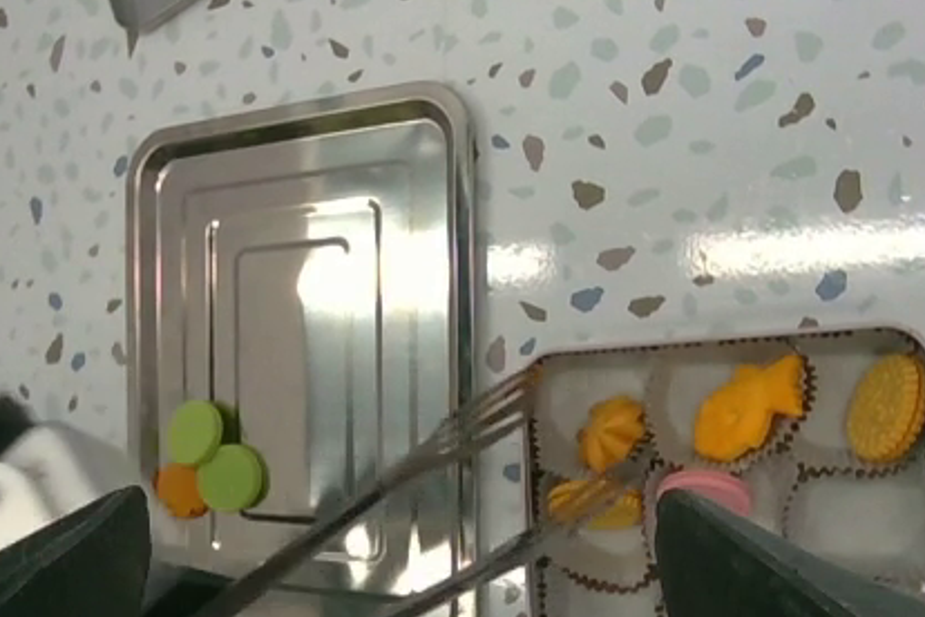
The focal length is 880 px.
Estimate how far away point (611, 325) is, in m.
0.47
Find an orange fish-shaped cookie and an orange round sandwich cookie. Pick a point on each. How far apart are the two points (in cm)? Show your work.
Orange fish-shaped cookie: at (736, 414), depth ~ 41.4 cm
Orange round sandwich cookie: at (890, 396), depth ~ 37.8 cm
Offset across the image ~ 5.5 cm
Depth offset = 41.4 - 37.8 = 3.6 cm
Straight-line distance = sqrt(offset across the image**2 + depth offset**2) = sqrt(5.5**2 + 3.6**2) = 6.6 cm
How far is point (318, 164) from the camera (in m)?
0.55
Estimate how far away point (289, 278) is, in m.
0.56
